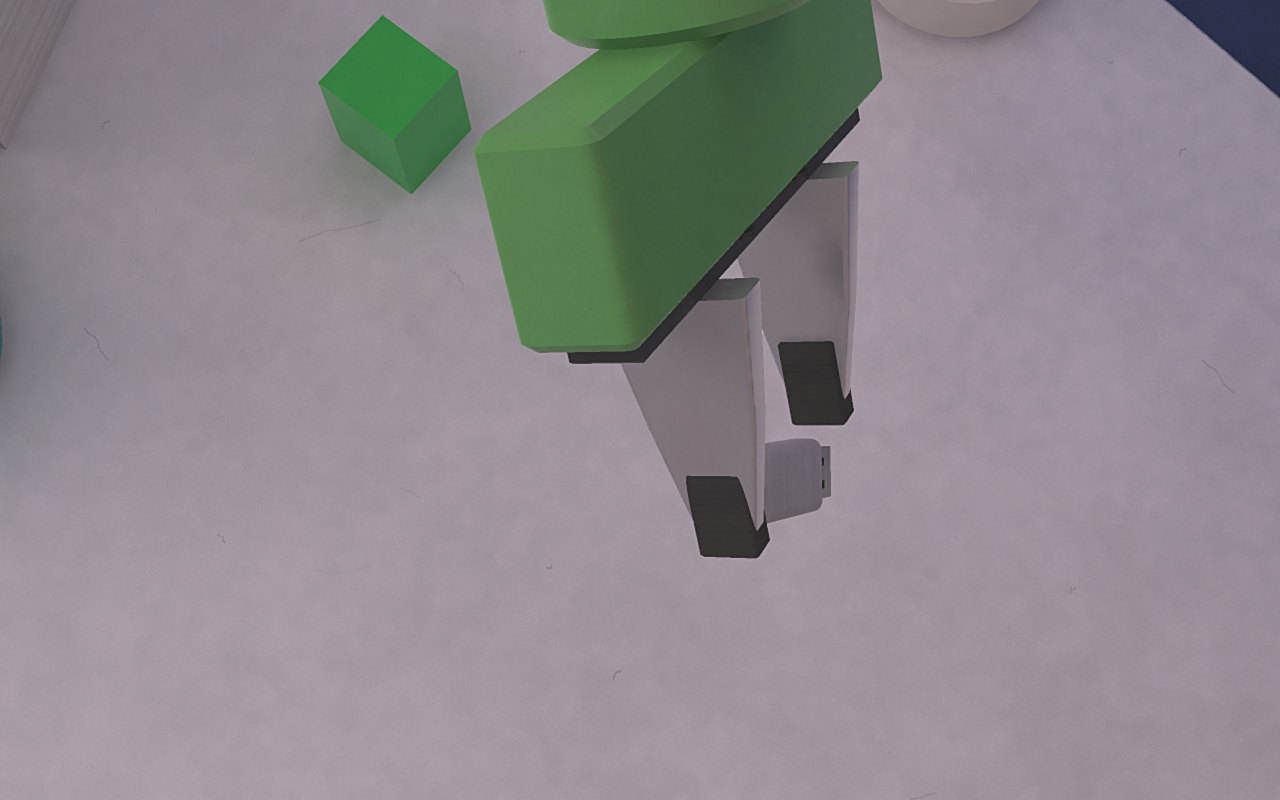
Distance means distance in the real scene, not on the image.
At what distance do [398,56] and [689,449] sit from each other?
376 millimetres

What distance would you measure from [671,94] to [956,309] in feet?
1.356

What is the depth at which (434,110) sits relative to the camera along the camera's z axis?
71.4 cm

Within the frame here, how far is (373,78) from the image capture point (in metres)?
0.708

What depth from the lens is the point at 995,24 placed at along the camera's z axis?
75.5 cm

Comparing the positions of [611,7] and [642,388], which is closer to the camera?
[611,7]

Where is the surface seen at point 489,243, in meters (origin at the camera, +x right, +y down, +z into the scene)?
(-0.060, -0.062, 0.740)

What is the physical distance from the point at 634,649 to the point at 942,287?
0.616 feet

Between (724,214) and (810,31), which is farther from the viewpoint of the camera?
(810,31)

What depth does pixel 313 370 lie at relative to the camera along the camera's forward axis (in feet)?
2.379

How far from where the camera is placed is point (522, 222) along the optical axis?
1.043 feet

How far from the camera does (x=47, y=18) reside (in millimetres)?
757

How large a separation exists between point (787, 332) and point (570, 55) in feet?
1.197

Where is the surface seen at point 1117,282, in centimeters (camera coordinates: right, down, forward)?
(18.8, -4.6, 73.0)

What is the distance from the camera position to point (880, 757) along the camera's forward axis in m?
0.674

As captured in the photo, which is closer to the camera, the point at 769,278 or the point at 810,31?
the point at 810,31

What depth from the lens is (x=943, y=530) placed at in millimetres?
700

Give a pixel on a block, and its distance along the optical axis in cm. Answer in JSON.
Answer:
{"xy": [396, 104], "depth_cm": 70.4}
